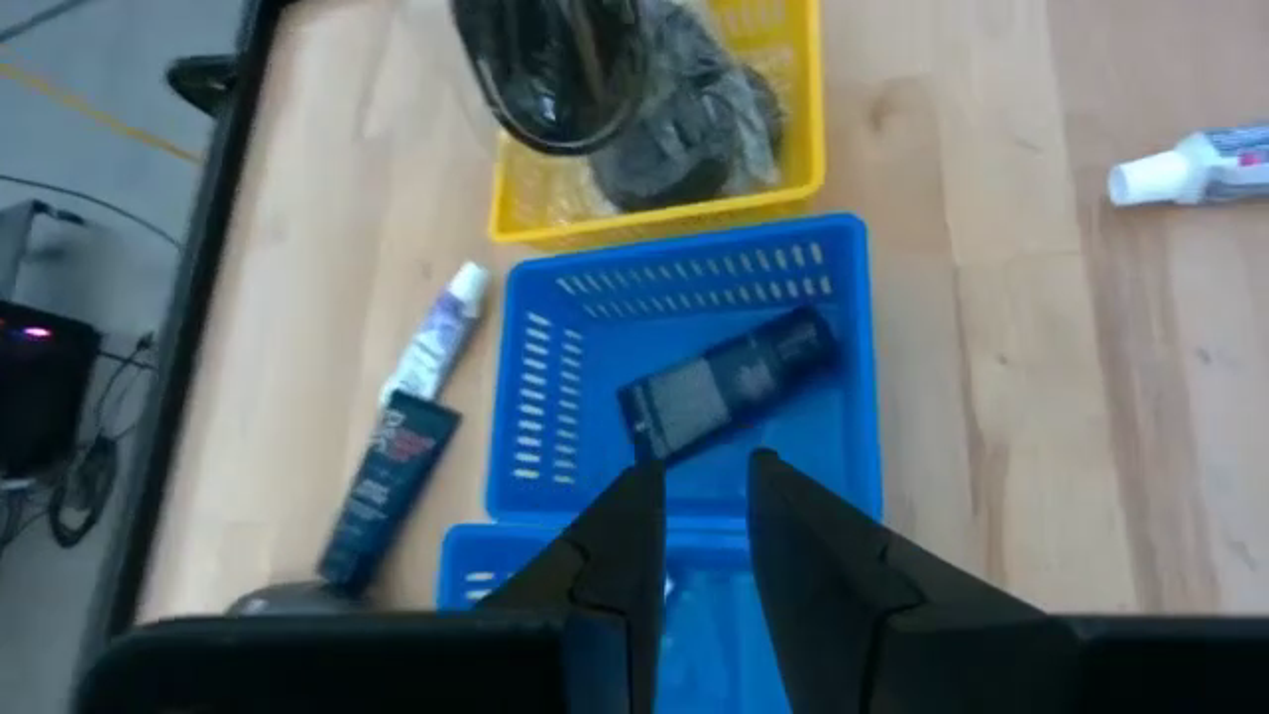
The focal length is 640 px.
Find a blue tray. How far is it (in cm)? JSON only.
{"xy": [835, 427], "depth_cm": 26.6}
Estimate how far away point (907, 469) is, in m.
0.254
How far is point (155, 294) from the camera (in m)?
2.065
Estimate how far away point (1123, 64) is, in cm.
26.1
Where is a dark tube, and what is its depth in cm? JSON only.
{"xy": [730, 381], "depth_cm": 26.9}
